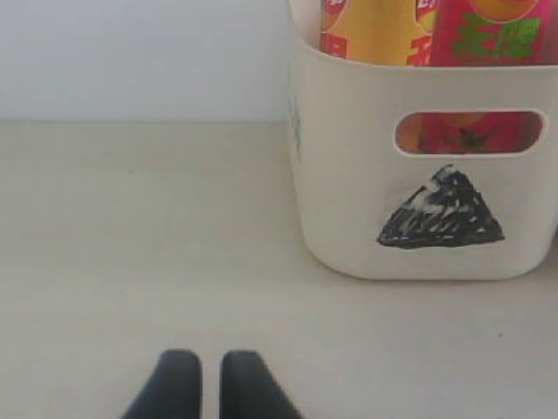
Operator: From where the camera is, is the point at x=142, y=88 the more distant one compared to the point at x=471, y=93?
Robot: yep
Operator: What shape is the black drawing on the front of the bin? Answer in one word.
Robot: Triangle
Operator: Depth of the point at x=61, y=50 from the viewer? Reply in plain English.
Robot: Estimated at 61.7 cm.
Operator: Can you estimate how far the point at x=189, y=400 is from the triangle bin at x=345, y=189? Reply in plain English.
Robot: Roughly 33.6 cm in a straight line.
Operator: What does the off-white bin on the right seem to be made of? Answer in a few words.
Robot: Smooth molded plastic
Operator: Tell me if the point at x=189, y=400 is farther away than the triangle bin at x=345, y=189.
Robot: nope
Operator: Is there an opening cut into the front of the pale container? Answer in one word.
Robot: Yes
